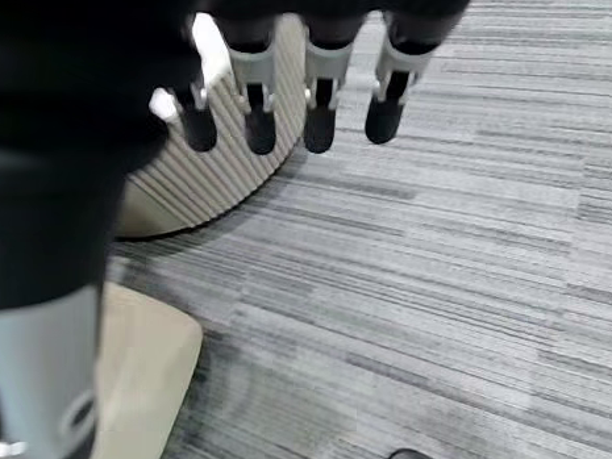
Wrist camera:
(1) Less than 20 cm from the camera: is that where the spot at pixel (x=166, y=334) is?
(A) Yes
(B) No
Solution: (B)
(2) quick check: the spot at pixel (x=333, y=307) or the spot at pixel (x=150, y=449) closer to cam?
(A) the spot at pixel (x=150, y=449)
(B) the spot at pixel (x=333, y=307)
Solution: (A)
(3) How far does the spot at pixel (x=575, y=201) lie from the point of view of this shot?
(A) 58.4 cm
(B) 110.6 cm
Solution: (A)
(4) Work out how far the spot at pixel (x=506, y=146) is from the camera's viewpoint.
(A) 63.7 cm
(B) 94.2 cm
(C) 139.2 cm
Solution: (A)
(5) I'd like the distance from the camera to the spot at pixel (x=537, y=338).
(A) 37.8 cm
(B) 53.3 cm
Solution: (B)
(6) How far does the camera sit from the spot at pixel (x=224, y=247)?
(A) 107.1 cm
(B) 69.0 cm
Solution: (B)
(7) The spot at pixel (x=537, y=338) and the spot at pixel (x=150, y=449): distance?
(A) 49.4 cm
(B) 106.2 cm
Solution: (A)
